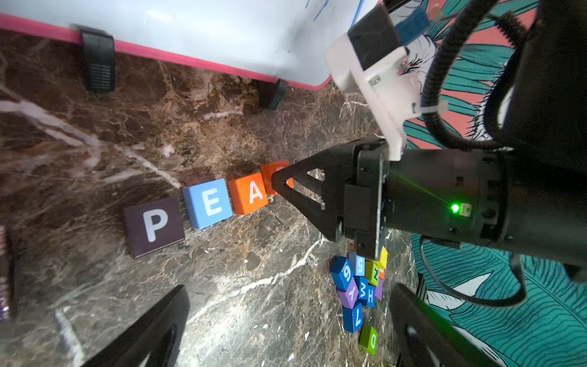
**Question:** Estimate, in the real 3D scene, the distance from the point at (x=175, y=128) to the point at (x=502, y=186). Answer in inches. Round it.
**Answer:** 8 inches.

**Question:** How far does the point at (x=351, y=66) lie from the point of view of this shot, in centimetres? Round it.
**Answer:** 14 centimetres.

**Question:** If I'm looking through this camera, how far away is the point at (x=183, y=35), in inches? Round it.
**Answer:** 5 inches.

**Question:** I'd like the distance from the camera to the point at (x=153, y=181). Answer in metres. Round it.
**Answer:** 0.14 metres.

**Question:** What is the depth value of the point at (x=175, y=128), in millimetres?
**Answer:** 156 millimetres.

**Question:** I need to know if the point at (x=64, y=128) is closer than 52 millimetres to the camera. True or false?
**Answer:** False.

